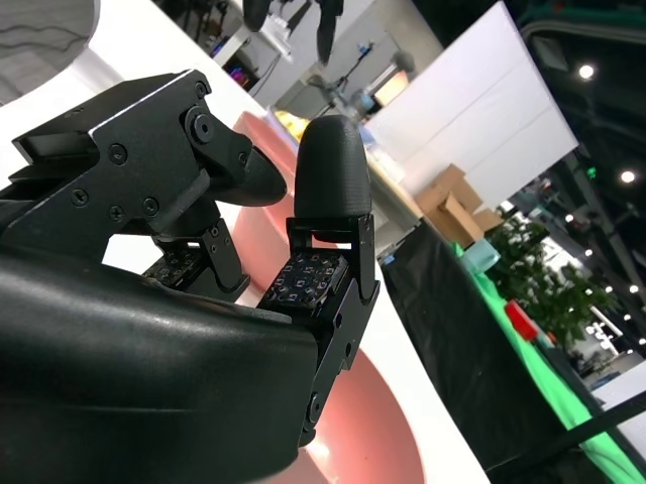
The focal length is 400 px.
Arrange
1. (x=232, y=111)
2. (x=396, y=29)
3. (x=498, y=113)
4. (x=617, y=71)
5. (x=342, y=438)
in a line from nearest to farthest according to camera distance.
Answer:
(x=342, y=438) < (x=232, y=111) < (x=498, y=113) < (x=617, y=71) < (x=396, y=29)

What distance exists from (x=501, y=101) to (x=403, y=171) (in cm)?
64.4

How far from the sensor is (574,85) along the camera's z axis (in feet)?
12.072

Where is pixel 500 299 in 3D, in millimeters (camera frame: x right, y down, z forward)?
(446, 142, 1016)

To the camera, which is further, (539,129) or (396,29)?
(396,29)

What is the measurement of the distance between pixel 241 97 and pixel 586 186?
4.508 m

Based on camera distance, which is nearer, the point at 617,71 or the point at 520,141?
the point at 520,141

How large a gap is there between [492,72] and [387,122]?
23.42 inches

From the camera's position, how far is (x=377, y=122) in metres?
2.144

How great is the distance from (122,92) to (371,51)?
4206 mm

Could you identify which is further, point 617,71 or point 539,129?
point 617,71

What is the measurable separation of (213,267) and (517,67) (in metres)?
2.389

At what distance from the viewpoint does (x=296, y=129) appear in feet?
2.655

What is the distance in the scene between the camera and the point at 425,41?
4099 millimetres

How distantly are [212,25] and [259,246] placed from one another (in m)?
2.624

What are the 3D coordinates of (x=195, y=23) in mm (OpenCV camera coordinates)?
(-806, -1368, 2438)

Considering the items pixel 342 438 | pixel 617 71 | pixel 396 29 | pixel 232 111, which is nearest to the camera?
pixel 342 438

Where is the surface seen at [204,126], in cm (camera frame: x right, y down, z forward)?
(-3.0, -2.9, 9.7)

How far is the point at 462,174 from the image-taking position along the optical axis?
2.211m

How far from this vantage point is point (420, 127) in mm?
2185

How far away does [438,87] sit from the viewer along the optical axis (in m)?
2.084

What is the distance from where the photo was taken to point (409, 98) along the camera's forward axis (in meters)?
2.101

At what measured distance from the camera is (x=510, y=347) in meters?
0.852
